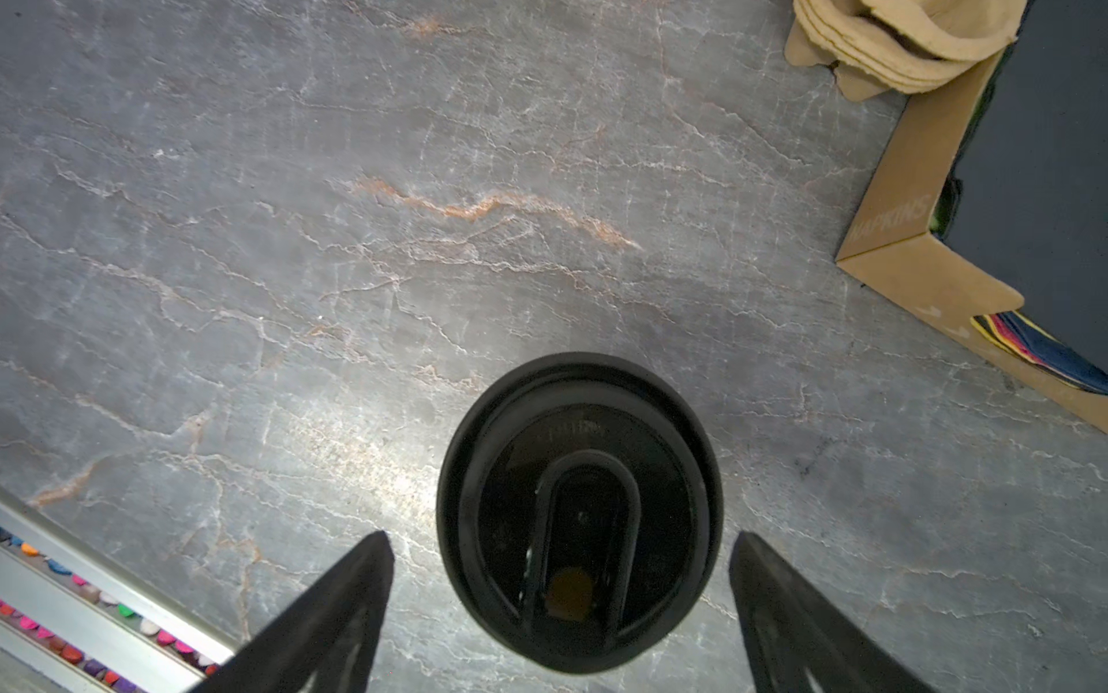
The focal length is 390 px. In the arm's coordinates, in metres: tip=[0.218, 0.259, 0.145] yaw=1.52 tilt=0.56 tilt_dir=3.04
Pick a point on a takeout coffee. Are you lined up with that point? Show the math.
Takeout coffee: at (579, 509)
Where the gripper would land: (554, 533)
Offset right in the image ≈ 0.007 m
Offset up in the image ≈ 0.004 m
Image right, in the arm's axes = (cos(yaw), sin(yaw)) = (cos(1.52), sin(1.52)) = (0.051, 0.999)
Image up, in the arm's axes = (-sin(yaw), cos(yaw)) = (-0.999, 0.051)
Move = offset right * image right + offset up * image up = 0.007 * (0.051, 0.999) + 0.004 * (-0.999, 0.051) = (-0.004, 0.007) m
New position = tip + move = (0.218, 0.259) + (-0.004, 0.007) = (0.214, 0.266) m
Length of the move = sqrt((-0.004)^2 + 0.007^2) = 0.008 m
Lined up (within 0.02 m)? 0.008 < 0.02, so yes
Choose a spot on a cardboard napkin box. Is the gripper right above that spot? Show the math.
Cardboard napkin box: at (892, 222)
Where the gripper would land: (554, 533)
Offset right in the image ≈ 0.183 m
Offset up in the image ≈ 0.116 m
Image right, in the arm's axes = (cos(yaw), sin(yaw)) = (cos(1.52), sin(1.52)) = (0.051, 0.999)
Image up, in the arm's axes = (-sin(yaw), cos(yaw)) = (-0.999, 0.051)
Move = offset right * image right + offset up * image up = 0.183 * (0.051, 0.999) + 0.116 * (-0.999, 0.051) = (-0.107, 0.189) m
New position = tip + move = (0.218, 0.259) + (-0.107, 0.189) = (0.111, 0.448) m
Length of the move = sqrt((-0.107)^2 + 0.189^2) = 0.217 m
Lined up (within 0.02 m)? 0.217 >= 0.02, so no
